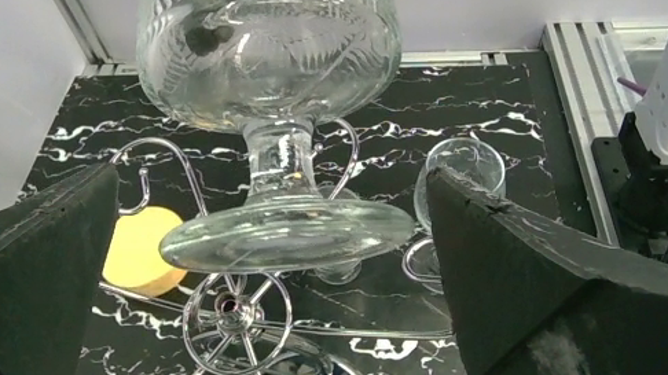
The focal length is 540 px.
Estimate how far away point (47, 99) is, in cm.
82.7
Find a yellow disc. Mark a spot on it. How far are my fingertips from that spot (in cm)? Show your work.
Where the fingertips would meet: at (268, 180), depth ~ 14.9 cm
Yellow disc: at (134, 267), depth ~ 61.0 cm
Forward = object depth - fingertip depth = 61.0 - 14.9 = 46.1 cm
Right of the fingertips ~ -16.0 cm
Down from the fingertips ~ 15.9 cm
Distance = sqrt(forward**2 + right**2 + down**2) = sqrt(46.1**2 + (-16.0)**2 + 15.9**2) = 51.3 cm
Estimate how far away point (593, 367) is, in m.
0.070
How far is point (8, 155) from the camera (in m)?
0.737
